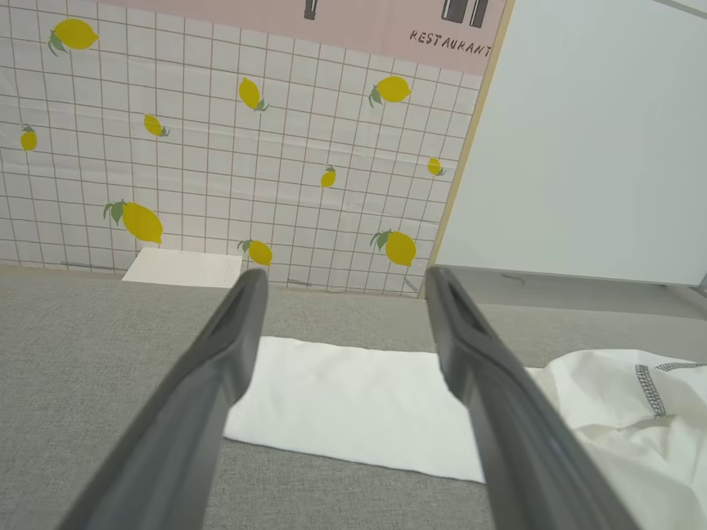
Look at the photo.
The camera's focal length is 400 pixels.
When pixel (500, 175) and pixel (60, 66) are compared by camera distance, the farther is pixel (500, 175).
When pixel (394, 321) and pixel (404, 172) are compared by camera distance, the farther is pixel (404, 172).
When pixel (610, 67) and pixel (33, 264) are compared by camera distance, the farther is pixel (610, 67).
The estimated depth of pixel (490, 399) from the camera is 0.08 m.
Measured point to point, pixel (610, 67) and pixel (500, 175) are 0.39 m apart.
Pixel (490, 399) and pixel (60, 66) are 0.90 m apart.
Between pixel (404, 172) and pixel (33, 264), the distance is 0.86 m.
